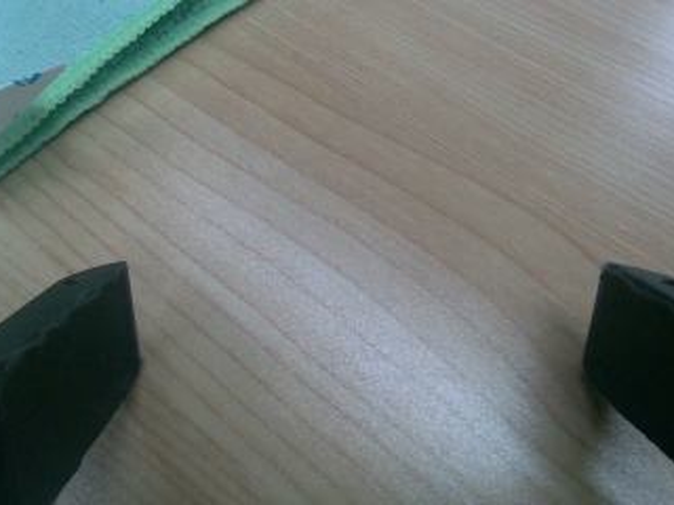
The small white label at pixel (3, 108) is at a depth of 10.0 centimeters.
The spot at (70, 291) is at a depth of 7.0 centimeters.
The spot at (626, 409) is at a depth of 7.7 centimeters.
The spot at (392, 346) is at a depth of 9.9 centimeters.
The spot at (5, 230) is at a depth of 10.7 centimeters.
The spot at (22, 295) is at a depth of 10.0 centimeters.
